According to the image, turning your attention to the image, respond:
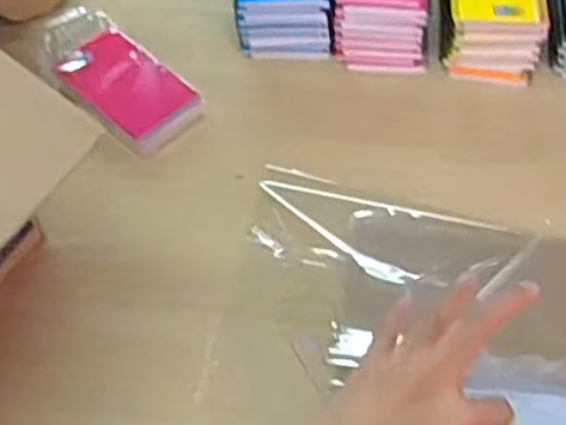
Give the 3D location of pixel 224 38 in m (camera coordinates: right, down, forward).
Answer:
(-0.066, -0.199, 0.890)

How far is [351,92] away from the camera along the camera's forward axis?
81.1 centimetres

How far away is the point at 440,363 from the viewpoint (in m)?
0.422

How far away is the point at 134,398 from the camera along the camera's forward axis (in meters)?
0.682

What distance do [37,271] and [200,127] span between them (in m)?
0.213

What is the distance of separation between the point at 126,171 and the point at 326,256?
223mm

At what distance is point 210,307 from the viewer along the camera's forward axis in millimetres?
716

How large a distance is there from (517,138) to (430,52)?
5.77 inches

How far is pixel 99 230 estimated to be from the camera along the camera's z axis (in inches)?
29.98

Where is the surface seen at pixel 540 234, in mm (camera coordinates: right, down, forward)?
(246, 19, 747)

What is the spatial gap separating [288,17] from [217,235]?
0.806 feet

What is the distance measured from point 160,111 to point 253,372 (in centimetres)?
29.0

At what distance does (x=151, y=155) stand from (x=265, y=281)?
0.188m

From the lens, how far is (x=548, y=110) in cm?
81.6

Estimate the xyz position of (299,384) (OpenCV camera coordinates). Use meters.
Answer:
(0.015, 0.142, 0.673)

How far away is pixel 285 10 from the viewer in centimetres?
81.2

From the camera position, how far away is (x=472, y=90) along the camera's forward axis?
2.638 feet

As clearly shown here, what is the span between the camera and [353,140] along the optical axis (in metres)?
0.779
